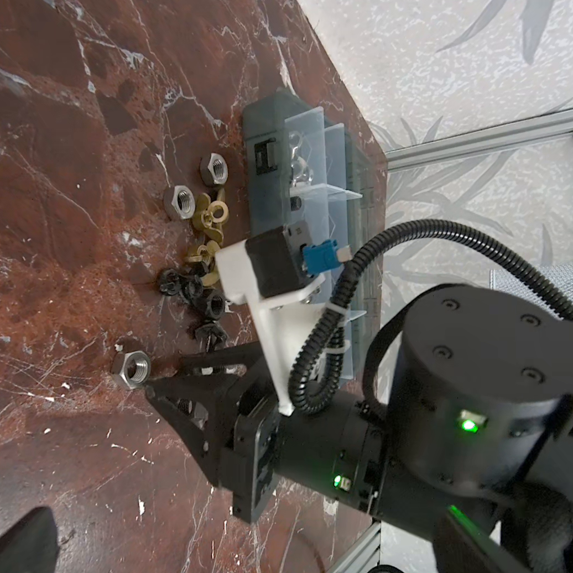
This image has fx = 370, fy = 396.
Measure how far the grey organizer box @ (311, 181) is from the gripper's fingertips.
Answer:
Approximately 0.37 m.
